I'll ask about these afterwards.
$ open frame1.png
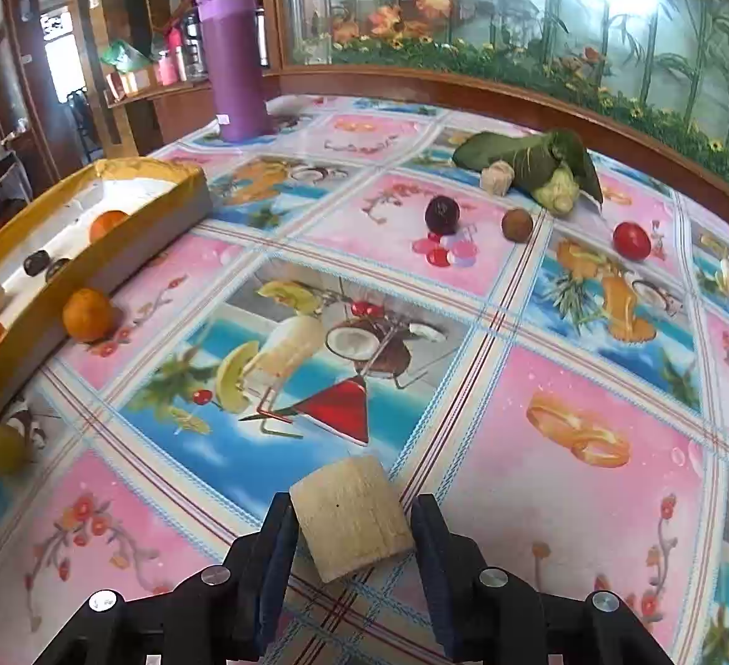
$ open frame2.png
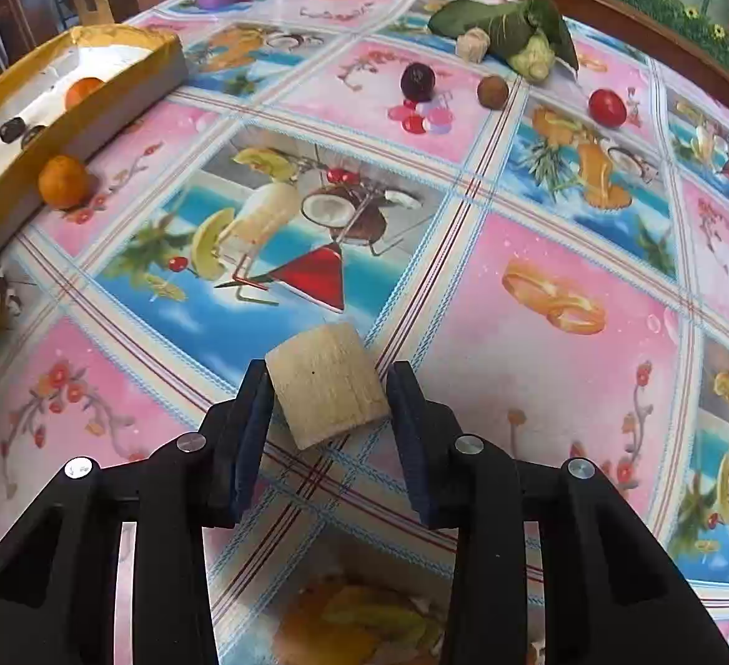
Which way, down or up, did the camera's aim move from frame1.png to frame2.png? down
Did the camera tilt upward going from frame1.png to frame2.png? no
